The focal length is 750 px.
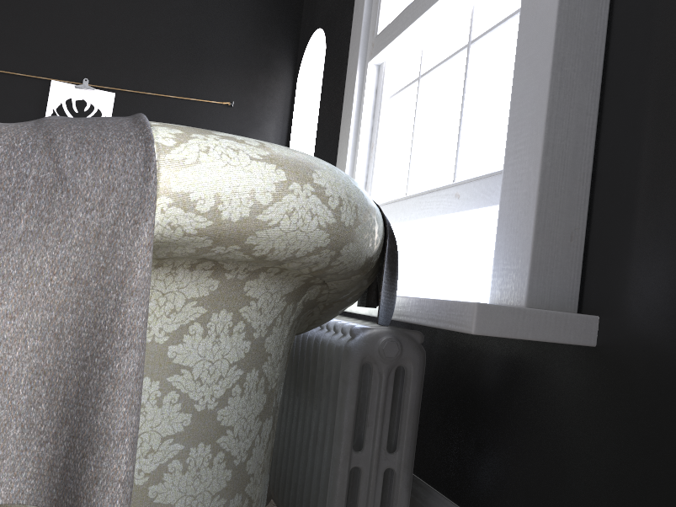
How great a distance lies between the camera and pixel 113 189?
3.30 ft

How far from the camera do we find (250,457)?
144cm

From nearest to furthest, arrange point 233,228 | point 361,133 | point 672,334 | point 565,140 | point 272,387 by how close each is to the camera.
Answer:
point 233,228 → point 672,334 → point 272,387 → point 565,140 → point 361,133

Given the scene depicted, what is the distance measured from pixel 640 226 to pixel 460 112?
980 millimetres

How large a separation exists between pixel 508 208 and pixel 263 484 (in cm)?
84

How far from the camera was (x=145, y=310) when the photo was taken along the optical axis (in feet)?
3.30

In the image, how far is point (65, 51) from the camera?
5.10m

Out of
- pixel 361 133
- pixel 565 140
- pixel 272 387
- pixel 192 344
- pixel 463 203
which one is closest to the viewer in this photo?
pixel 192 344

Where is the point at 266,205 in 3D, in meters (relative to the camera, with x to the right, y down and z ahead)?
(-0.11, -0.07, 1.12)

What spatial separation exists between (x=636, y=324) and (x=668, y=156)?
1.11 ft

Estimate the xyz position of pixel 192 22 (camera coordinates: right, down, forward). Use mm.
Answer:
(-1011, -1607, 5319)

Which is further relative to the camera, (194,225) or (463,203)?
(463,203)

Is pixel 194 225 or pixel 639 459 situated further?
pixel 639 459

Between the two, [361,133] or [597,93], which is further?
[361,133]

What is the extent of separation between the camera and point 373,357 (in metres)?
2.05

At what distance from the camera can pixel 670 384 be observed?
4.43ft

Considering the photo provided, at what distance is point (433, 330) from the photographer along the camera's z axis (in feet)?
8.07

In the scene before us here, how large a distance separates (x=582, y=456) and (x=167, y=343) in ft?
3.04

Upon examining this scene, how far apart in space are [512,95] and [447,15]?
914mm

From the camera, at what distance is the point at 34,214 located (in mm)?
976

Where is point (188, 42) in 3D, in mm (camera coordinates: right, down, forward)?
(-1039, -1465, 5310)

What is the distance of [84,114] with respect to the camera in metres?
5.10

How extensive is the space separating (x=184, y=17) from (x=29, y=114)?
124 cm
